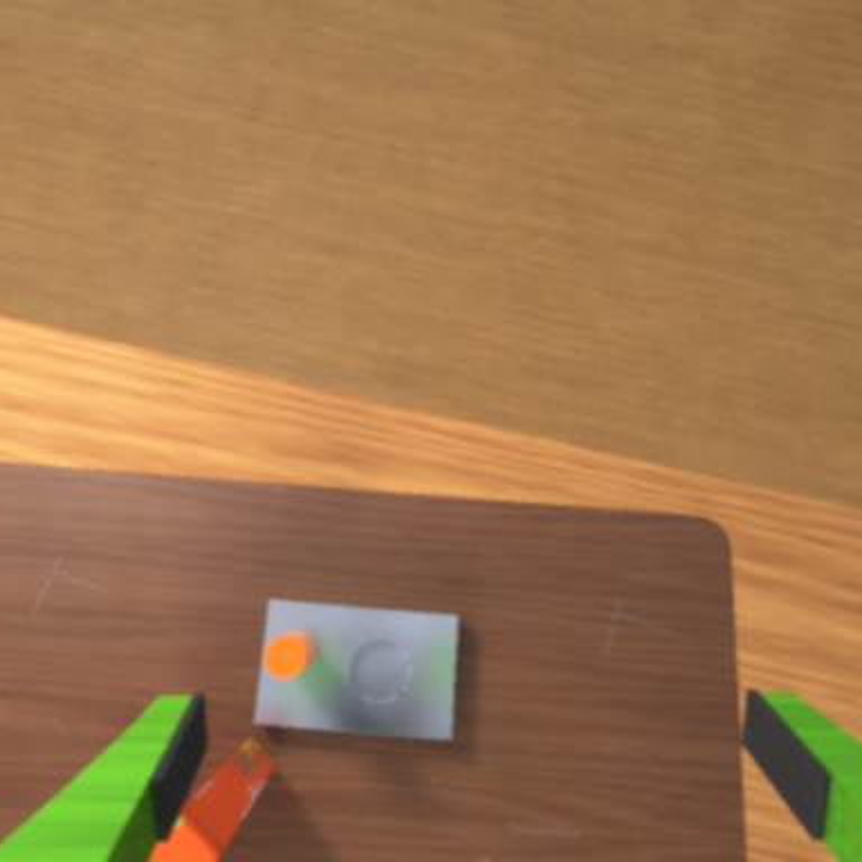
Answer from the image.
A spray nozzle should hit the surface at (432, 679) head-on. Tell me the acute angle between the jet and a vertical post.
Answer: Approx. 0°.
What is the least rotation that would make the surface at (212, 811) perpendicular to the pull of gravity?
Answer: Approx. 90°.
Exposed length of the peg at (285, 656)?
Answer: Approx. 5 cm.
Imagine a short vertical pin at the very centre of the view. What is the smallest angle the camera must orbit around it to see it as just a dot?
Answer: Approx. 16°.
